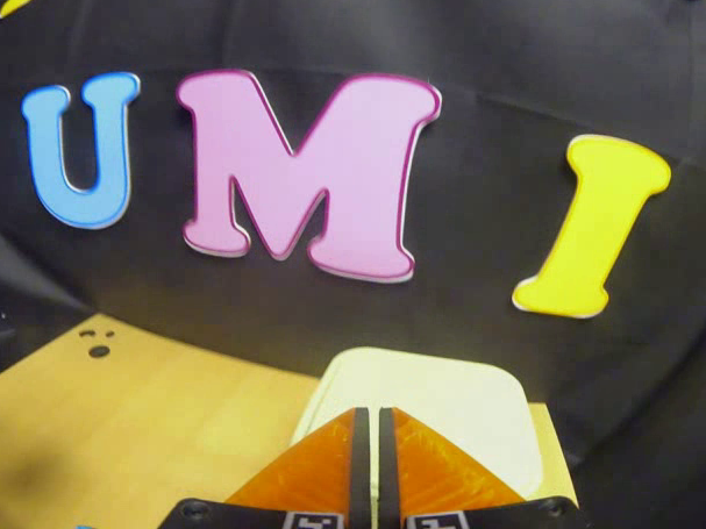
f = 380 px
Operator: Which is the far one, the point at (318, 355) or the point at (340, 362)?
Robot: The point at (318, 355)
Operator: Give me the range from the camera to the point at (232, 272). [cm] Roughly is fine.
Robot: 57 centimeters
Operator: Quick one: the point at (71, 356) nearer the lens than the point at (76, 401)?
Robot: Nope
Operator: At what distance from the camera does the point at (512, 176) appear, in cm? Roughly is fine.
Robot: 41 centimeters
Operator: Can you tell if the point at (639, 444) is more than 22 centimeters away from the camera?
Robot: Yep
